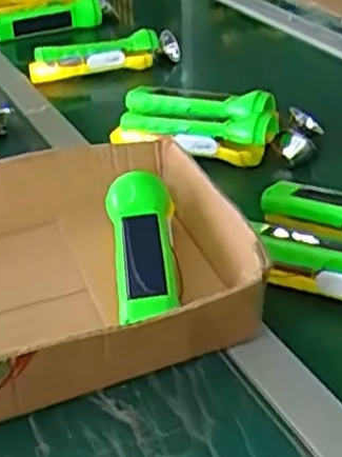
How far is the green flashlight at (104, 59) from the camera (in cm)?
100.0
